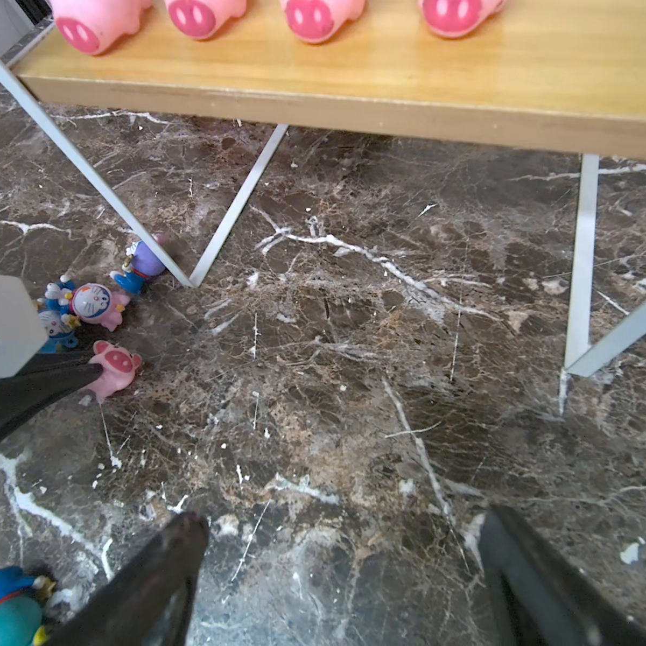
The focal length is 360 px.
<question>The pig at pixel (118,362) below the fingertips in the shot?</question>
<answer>no</answer>
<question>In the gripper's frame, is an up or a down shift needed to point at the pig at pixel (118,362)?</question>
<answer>down</answer>
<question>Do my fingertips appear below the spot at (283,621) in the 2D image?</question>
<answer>no</answer>
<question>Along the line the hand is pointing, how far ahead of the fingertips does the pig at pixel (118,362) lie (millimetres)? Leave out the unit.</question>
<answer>148</answer>
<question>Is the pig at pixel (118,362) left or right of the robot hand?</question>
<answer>left</answer>
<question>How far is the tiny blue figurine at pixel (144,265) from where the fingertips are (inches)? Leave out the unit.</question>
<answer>10.6</answer>
